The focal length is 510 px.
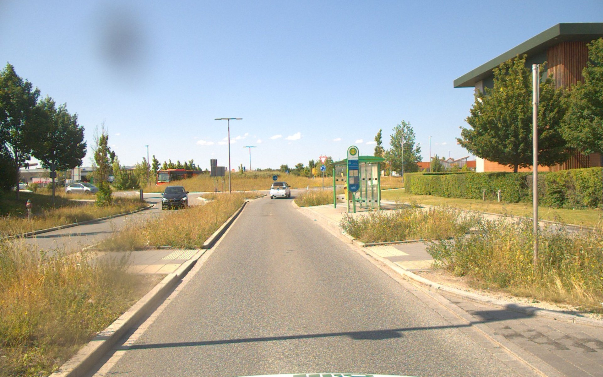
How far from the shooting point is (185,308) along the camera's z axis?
21.2 feet

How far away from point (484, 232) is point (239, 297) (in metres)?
4.27

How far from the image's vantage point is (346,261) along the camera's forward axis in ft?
34.1

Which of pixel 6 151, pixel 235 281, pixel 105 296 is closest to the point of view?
pixel 105 296

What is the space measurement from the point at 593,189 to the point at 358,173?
12847 mm

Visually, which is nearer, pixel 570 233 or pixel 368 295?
pixel 368 295

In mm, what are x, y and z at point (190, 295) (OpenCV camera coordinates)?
(-1632, 1471, 7116)

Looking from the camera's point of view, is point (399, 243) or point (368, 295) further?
point (399, 243)

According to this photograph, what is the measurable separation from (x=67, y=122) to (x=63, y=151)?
268 centimetres

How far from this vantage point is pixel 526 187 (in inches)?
909

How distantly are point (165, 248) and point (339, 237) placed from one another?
537 cm

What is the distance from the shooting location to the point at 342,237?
15328 mm

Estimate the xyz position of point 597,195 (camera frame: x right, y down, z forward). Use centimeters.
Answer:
(1039, 35, 1807)

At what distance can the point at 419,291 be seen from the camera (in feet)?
24.2

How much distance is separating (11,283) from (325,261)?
5.66 m

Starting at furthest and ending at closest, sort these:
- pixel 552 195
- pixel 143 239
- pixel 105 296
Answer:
pixel 552 195, pixel 143 239, pixel 105 296

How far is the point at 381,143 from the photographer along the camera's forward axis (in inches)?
2239

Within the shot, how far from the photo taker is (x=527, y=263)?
24.8ft

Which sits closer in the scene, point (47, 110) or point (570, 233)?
point (570, 233)

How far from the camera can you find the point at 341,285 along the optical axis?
785 cm

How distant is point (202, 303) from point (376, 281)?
9.43 feet

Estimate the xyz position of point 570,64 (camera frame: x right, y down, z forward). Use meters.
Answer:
(15.67, -6.86, 30.10)

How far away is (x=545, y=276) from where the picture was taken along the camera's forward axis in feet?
23.0
